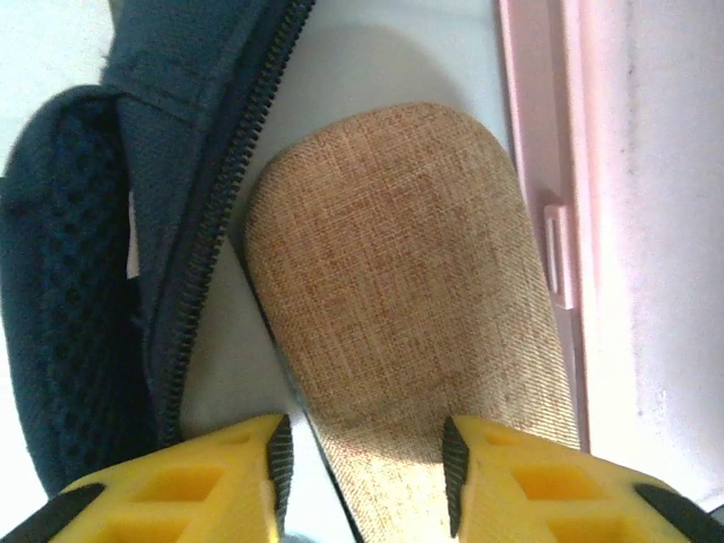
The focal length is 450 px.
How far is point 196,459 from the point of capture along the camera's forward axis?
71 mm

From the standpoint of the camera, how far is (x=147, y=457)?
0.07 meters

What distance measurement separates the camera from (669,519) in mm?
57

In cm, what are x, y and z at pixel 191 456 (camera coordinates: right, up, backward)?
(-2.7, -3.0, -7.2)

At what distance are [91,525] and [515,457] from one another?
0.06 meters

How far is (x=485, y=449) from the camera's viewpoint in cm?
7.5

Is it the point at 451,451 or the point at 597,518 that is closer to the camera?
the point at 597,518

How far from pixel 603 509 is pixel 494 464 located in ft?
0.05

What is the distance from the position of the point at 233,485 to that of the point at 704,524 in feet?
0.20

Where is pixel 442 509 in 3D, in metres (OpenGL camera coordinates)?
(0.019, -0.054, -0.103)

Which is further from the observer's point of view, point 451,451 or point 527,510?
point 451,451

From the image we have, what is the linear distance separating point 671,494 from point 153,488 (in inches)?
2.95

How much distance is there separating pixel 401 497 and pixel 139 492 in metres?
0.06

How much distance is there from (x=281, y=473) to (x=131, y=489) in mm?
31

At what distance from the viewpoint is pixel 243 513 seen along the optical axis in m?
0.06

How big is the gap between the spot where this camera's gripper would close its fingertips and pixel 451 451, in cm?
1.8

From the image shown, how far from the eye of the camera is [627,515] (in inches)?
2.28

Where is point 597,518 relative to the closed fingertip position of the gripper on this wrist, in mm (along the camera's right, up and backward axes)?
(30, 2, 35)

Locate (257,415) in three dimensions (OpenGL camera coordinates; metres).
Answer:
(-0.022, -0.031, -0.097)

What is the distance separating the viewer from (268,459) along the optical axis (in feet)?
0.26

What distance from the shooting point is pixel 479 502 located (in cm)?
7.2

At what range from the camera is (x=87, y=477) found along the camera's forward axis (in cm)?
6.6
